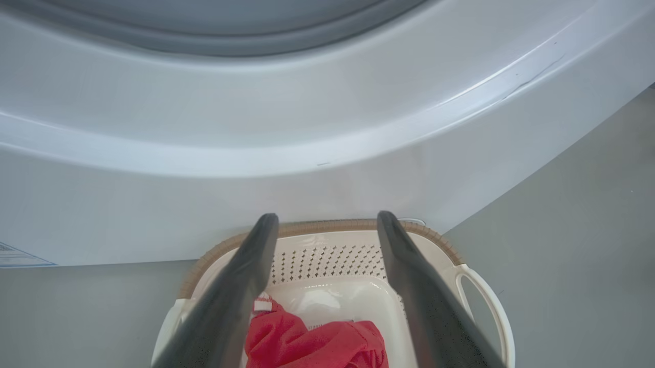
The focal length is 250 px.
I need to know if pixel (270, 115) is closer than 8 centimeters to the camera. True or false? false
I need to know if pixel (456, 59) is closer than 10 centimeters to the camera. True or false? false
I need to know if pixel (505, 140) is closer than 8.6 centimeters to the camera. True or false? false
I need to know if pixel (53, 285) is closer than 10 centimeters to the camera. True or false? false
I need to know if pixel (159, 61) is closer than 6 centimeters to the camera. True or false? false
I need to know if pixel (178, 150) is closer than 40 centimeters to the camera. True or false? true
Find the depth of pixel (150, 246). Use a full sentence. The camera is separated from pixel (150, 246) by 28.1 centimeters.
